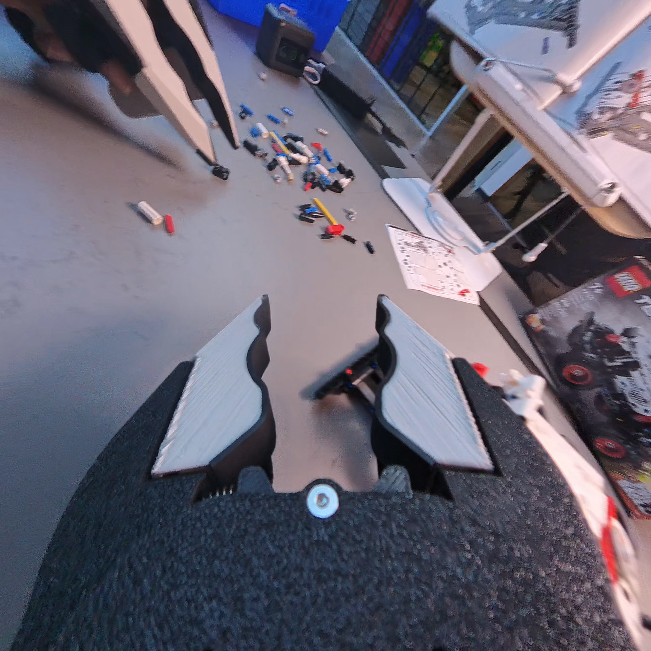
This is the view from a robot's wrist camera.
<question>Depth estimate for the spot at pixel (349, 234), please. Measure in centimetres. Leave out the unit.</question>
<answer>31.4</answer>
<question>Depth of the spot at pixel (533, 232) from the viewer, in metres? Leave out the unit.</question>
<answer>1.865</answer>
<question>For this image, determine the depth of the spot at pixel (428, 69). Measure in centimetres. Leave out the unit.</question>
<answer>398.4</answer>
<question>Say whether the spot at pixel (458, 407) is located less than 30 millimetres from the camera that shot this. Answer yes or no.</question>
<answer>no</answer>
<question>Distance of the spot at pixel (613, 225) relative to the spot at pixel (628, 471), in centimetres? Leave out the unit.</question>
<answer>27.2</answer>
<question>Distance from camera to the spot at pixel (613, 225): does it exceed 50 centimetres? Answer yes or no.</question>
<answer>no</answer>
